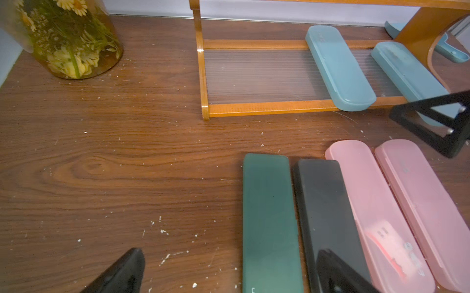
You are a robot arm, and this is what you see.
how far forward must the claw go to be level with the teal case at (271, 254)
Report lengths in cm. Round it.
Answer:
7 centimetres
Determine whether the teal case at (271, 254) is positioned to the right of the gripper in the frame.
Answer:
yes
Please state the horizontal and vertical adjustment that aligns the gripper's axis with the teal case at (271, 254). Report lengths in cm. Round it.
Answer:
4 centimetres to the right, 10 centimetres down
